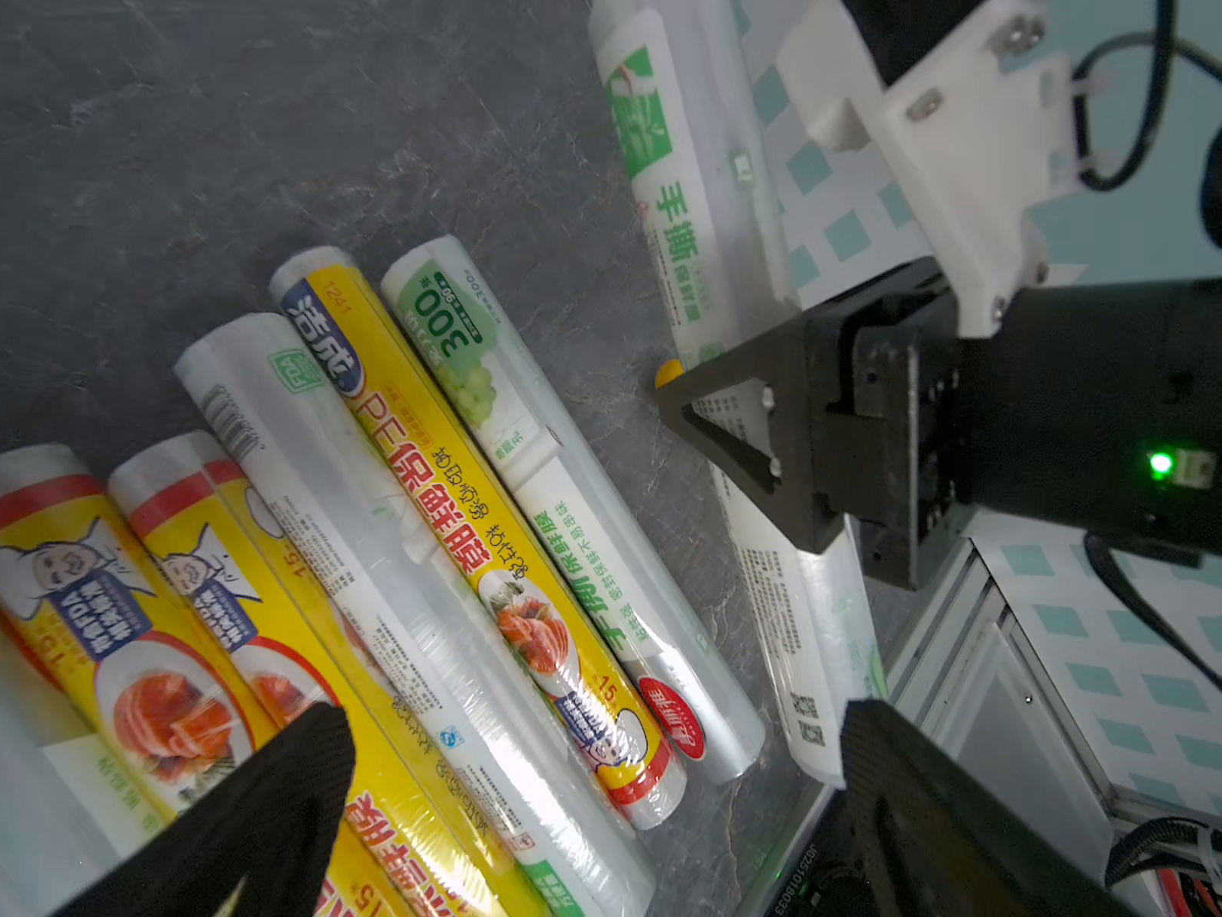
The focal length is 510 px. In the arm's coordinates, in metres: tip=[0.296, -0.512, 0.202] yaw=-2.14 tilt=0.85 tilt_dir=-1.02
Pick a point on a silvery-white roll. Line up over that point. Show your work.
Silvery-white roll: pixel (284, 425)
Where the gripper would land: (444, 659)
Error right in the image ≈ -0.070 m
Error up in the image ≈ 0.087 m
Image right, in the arm's axes = (cos(yaw), sin(yaw)) = (cos(-2.14), sin(-2.14)) = (-0.539, -0.842)
Image up, in the arm's axes = (-sin(yaw), cos(yaw)) = (0.842, -0.539)
Move = error right · image right + error up · image up = -0.070 · (-0.539, -0.842) + 0.087 · (0.842, -0.539) = (0.111, 0.012) m
Target = tip + move = (0.296, -0.512) + (0.111, 0.012) = (0.407, -0.500) m
Distance to move = √(0.111² + 0.012²) = 0.112 m
Lined up before moving (within 0.02 m)? 0.112 ≥ 0.02, so no
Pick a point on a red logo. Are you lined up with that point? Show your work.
Red logo: pixel (676, 717)
Where the gripper would land: (444, 659)
Error right in the image ≈ 0.122 m
Error up in the image ≈ -0.033 m
Image right, in the arm's axes = (cos(yaw), sin(yaw)) = (cos(-2.14), sin(-2.14)) = (-0.539, -0.842)
Image up, in the arm's axes = (-sin(yaw), cos(yaw)) = (0.842, -0.539)
Move = error right · image right + error up · image up = 0.122 · (-0.539, -0.842) + (-0.033) · (0.842, -0.539) = (-0.094, -0.085) m
Target = tip + move = (0.296, -0.512) + (-0.094, -0.085) = (0.202, -0.597) m
Distance to move = √((-0.094)² + (-0.085)²) = 0.127 m
Lined up (within 0.02 m)? 0.127 ≥ 0.02, so no
